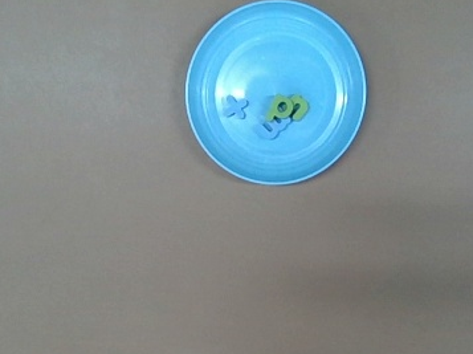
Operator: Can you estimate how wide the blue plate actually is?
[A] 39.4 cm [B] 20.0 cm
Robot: [B] 20.0 cm
